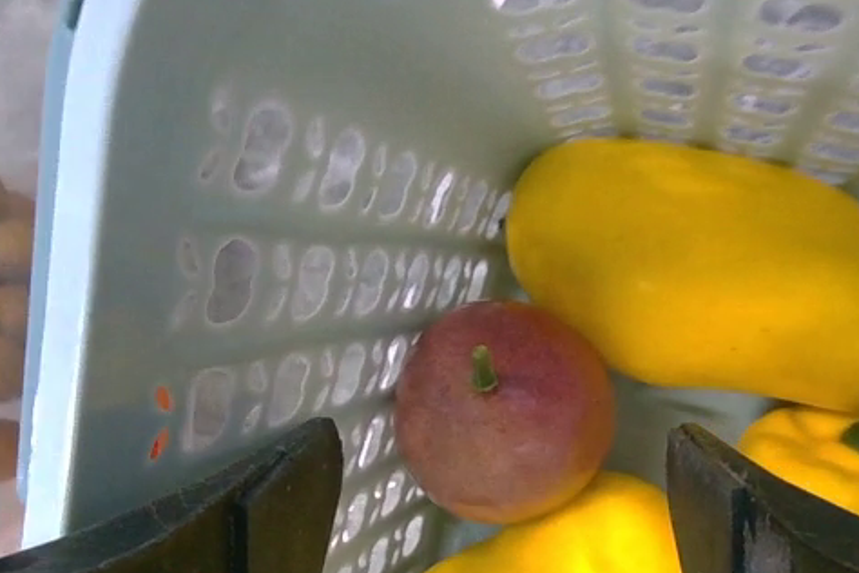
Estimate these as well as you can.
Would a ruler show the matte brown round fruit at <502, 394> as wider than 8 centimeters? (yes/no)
no
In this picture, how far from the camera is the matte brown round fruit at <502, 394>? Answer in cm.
The depth is 17.3 centimeters.
